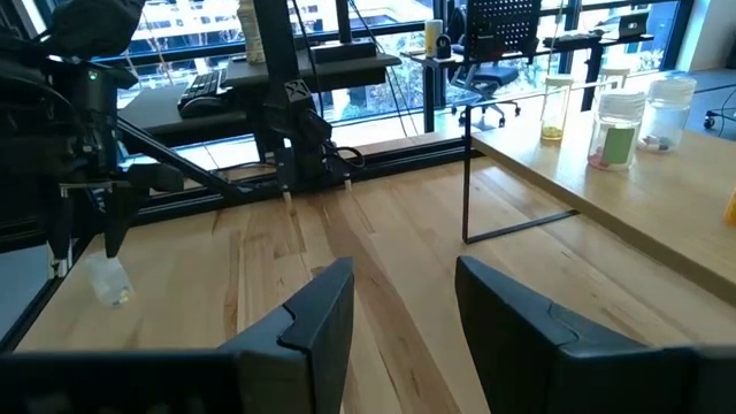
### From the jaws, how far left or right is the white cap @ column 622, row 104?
0.184 m right

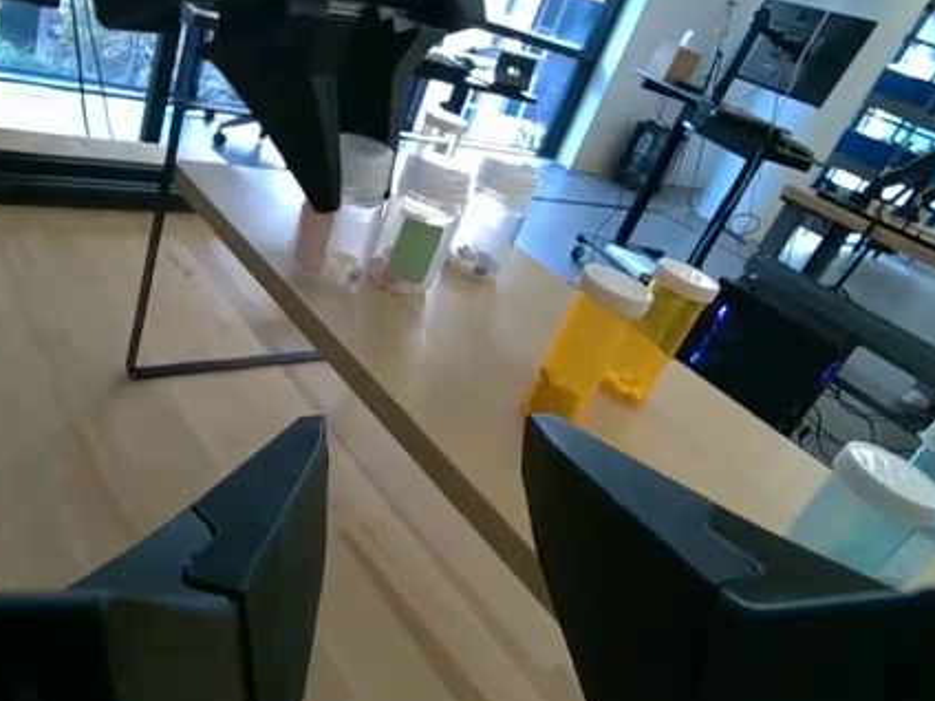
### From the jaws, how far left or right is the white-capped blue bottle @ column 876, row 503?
0.124 m right

